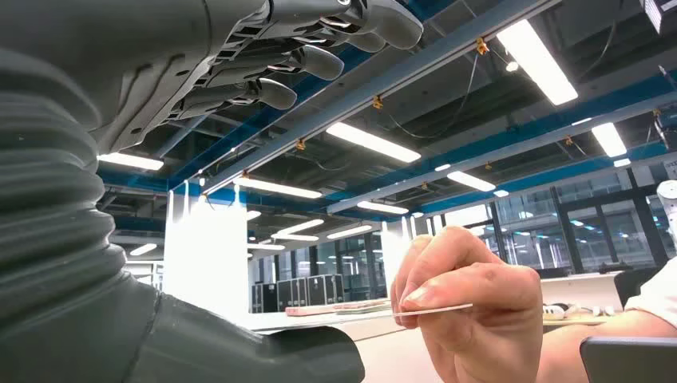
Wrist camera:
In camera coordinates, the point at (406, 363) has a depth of 0.318 metres.
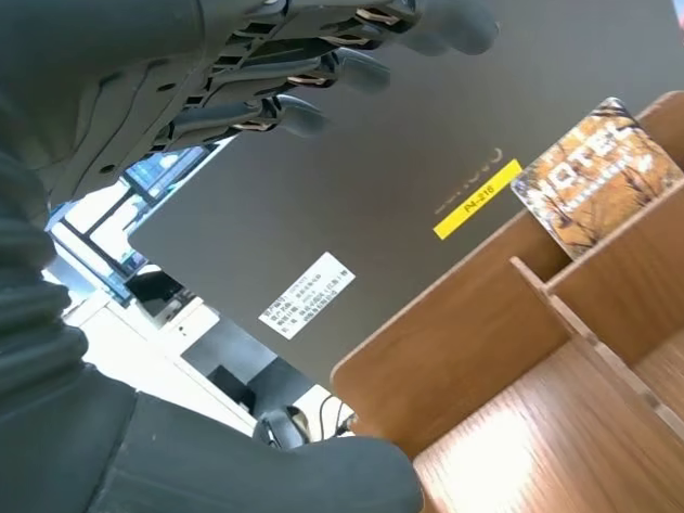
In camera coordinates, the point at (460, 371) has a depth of 0.200 metres.
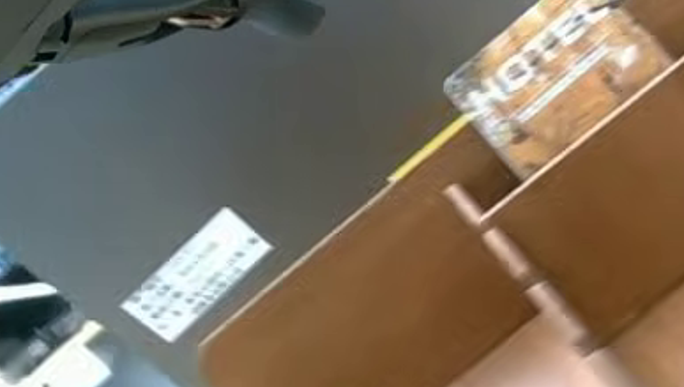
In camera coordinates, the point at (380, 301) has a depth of 0.226 metres.
